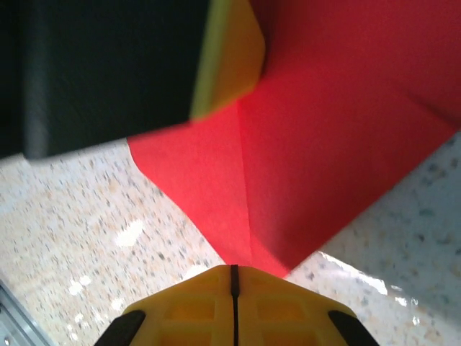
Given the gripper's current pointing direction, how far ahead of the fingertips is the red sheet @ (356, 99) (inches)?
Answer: 0.7
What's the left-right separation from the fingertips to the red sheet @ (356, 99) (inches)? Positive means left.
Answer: -1.4
